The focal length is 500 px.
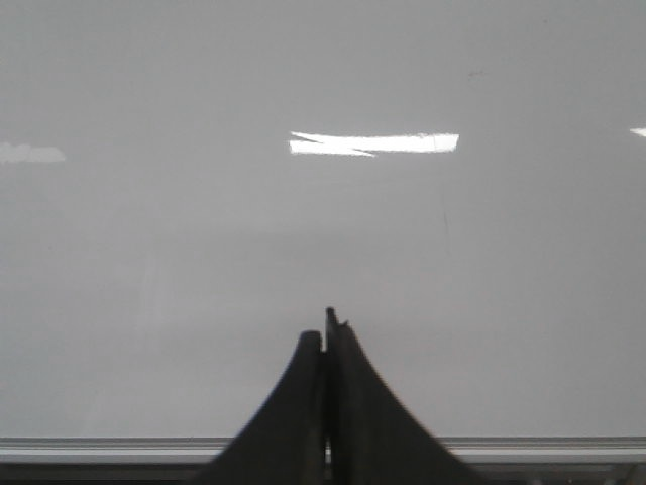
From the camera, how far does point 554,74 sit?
31.9 cm

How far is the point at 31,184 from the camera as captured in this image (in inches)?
13.48

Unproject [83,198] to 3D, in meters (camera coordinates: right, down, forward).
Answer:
(-0.162, -0.022, 0.342)

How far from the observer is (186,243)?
34.3 centimetres

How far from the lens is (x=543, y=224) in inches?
12.92

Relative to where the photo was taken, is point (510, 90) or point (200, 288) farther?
point (200, 288)

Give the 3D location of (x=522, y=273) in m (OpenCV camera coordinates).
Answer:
(0.135, 0.028, 0.332)

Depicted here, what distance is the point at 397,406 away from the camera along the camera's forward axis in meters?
0.080

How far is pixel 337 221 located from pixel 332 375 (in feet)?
0.809

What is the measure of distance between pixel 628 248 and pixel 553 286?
0.053m

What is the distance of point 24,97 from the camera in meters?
0.337

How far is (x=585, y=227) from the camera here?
0.327m

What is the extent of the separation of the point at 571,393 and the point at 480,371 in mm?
62

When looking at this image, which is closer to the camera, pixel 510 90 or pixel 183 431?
pixel 510 90

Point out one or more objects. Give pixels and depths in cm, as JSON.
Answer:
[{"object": "bare board", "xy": [152, 254], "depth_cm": 34.4}, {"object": "rail", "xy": [102, 447], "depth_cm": 35.7}]

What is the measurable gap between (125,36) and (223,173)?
10.9cm

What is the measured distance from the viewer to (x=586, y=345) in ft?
1.098
